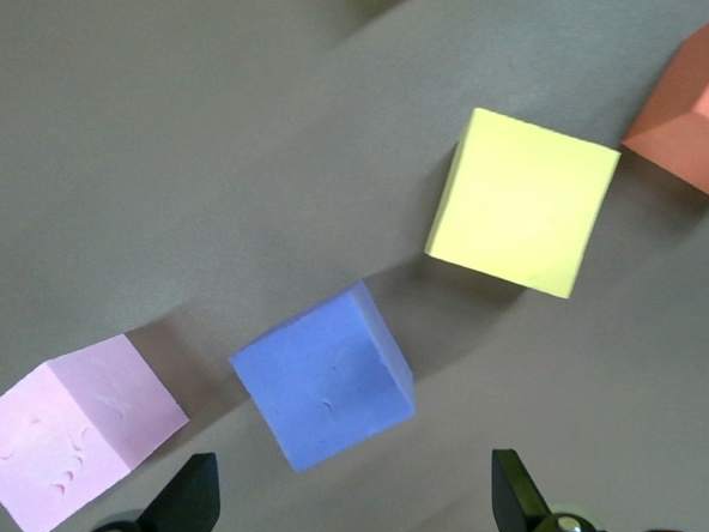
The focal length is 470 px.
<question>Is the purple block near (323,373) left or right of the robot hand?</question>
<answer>left</answer>
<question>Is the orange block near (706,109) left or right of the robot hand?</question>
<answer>right</answer>
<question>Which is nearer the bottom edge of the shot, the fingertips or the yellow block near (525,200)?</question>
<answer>the fingertips</answer>
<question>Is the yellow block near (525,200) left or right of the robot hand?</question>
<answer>right</answer>
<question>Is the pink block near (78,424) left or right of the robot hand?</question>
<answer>left</answer>
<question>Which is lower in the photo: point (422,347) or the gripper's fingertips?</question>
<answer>the gripper's fingertips</answer>
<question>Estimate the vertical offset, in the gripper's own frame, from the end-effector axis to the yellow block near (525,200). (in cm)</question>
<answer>up 9.2 centimetres</answer>
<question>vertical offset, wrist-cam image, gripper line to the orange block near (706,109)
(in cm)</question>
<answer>up 12.7 centimetres</answer>
